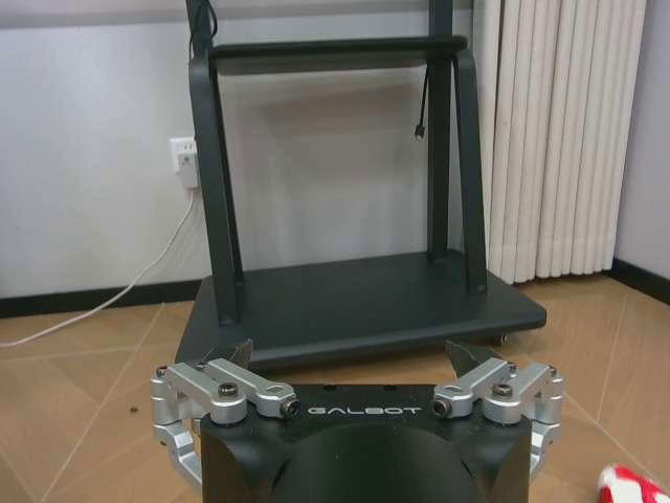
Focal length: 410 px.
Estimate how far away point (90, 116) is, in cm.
96.5
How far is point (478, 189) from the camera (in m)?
0.839
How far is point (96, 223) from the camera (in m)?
1.044
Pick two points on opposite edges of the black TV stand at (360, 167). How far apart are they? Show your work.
True size ≈ 55.0 cm
Edges: (360, 40), (360, 354)
Size in the image = 354 - 40 = 314 px
